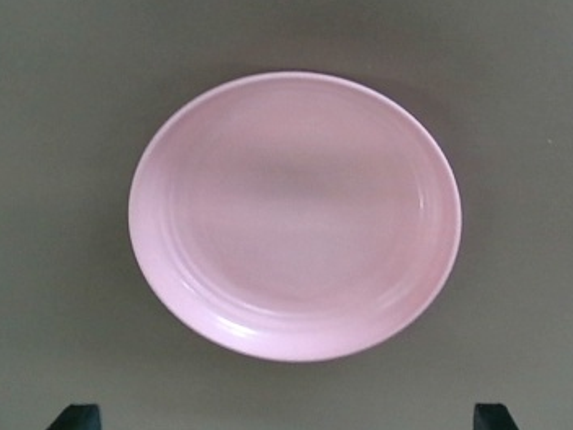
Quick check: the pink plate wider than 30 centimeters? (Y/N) N
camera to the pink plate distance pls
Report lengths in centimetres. roughly 39.9 centimeters
